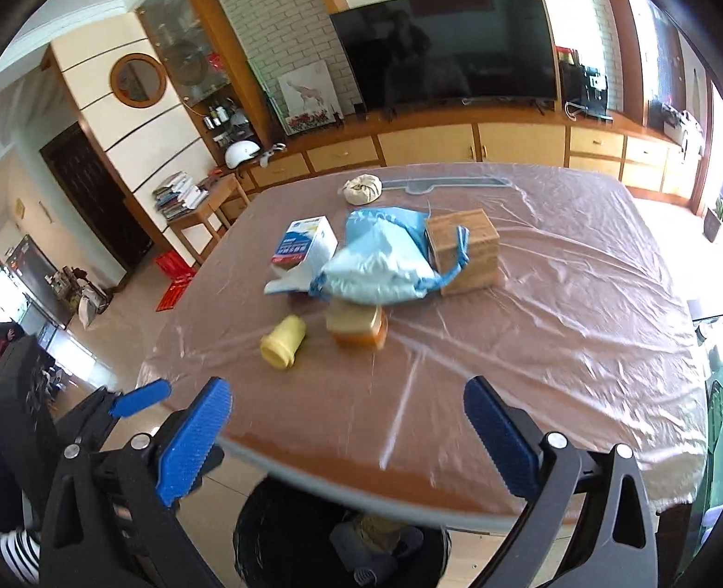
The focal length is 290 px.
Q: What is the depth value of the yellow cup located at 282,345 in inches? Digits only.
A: 9.7
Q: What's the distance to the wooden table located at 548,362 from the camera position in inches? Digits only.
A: 7.6
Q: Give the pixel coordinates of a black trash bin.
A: 271,538
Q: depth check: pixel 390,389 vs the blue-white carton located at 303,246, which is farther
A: blue-white carton located at 303,246
